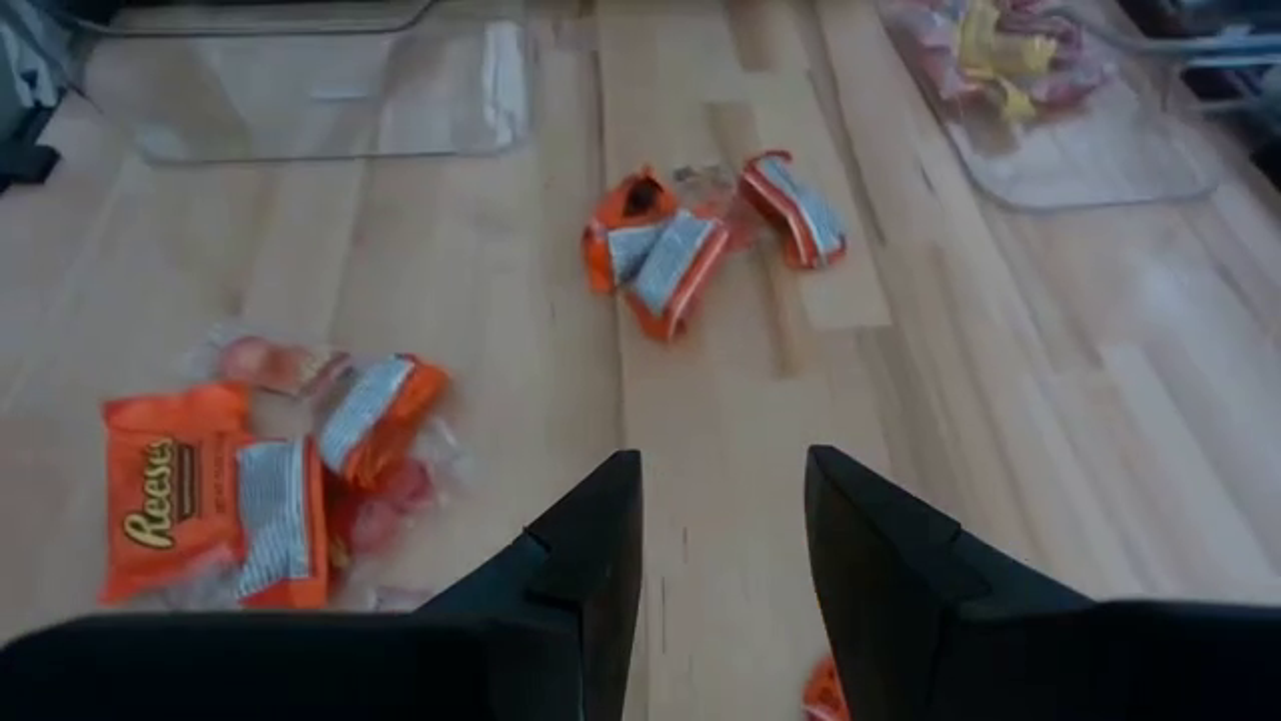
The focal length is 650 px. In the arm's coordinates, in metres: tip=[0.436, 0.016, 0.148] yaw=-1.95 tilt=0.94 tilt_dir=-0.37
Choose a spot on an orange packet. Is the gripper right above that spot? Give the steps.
Orange packet: at (181, 431)
Going straight down, the gripper lands at: (679, 647)
Gap right in the image ≈ -0.206 m
Gap up in the image ≈ 0.077 m
Image right, in the arm's axes = (cos(yaw), sin(yaw)) = (cos(-1.95), sin(-1.95)) = (-0.370, -0.929)
Image up, in the arm's axes = (-sin(yaw), cos(yaw)) = (0.929, -0.370)
Move = gap right × image right + gap up × image up = -0.206 × (-0.370, -0.929) + 0.077 × (0.929, -0.370) = (0.148, 0.163) m
New position = tip + move = (0.436, 0.016) + (0.148, 0.163) = (0.584, 0.179) m
Length of the move = √(0.148² + 0.163²) = 0.220 m
Lined up (within 0.02 m)? 0.220 ≥ 0.02, so no
